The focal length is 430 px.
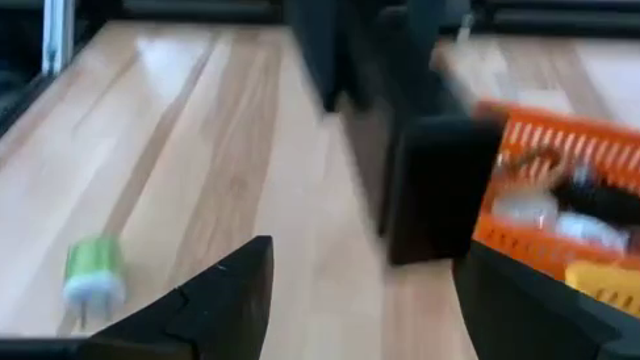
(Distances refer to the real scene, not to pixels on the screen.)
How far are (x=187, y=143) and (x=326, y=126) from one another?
0.12 m

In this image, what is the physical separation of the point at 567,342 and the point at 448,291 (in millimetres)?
205

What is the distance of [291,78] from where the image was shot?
425mm

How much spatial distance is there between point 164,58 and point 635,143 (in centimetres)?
42.4

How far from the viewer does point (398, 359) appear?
0.758ft

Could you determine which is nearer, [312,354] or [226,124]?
[312,354]

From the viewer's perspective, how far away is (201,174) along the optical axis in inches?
13.11

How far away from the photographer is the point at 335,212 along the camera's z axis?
0.30 m

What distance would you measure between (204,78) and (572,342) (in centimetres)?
41.5

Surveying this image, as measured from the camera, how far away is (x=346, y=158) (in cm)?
34.3

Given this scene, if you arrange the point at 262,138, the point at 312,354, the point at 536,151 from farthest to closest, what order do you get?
the point at 262,138 → the point at 536,151 → the point at 312,354

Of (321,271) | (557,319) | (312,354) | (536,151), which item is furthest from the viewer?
(536,151)

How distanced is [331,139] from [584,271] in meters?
0.21

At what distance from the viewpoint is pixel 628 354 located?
0.05 metres

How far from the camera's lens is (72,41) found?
18.12 inches

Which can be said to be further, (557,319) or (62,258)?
(62,258)

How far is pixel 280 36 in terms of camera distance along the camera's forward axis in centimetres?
48.6

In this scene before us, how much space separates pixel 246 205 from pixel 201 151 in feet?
0.24

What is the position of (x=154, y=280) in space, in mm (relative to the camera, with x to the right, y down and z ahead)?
(-103, 63, 267)

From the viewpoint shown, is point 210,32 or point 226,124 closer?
point 226,124

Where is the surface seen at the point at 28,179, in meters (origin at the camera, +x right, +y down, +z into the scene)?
(-0.225, 0.000, 0.330)

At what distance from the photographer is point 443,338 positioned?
0.24 m

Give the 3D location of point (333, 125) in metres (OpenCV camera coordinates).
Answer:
(0.012, -0.047, 0.373)
